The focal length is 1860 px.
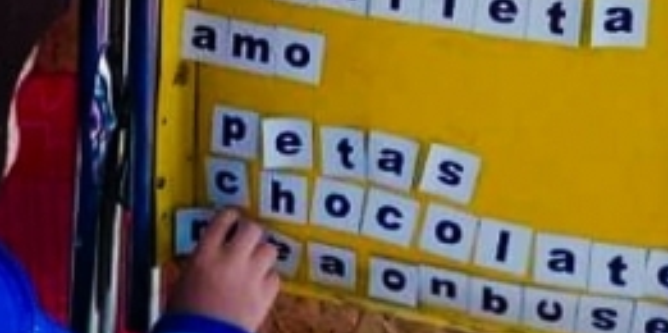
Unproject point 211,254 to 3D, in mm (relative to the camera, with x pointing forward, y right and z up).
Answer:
(1250, -82, -59)

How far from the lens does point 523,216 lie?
48.1 inches

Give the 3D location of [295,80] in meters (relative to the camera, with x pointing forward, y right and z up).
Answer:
(1.23, -0.03, 0.06)

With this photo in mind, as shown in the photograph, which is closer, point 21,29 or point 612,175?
point 21,29

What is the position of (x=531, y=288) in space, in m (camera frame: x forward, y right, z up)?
(1.24, 0.13, -0.08)

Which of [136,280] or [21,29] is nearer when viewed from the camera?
[21,29]

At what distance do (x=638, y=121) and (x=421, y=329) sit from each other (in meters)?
0.54

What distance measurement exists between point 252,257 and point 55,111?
27 cm

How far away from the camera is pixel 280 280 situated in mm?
1290

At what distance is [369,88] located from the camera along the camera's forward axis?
121 cm

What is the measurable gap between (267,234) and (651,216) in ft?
0.87

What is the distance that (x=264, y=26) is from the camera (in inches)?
48.0

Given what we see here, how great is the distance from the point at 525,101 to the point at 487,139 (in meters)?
0.04

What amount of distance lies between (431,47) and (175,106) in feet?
0.62

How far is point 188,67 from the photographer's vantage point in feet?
4.10

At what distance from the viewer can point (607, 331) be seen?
1.24 meters

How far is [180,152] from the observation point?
1.28m

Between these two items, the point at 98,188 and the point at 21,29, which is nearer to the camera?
the point at 21,29

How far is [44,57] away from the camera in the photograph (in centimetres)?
158

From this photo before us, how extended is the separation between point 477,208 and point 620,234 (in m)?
0.09

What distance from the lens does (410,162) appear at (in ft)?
4.03
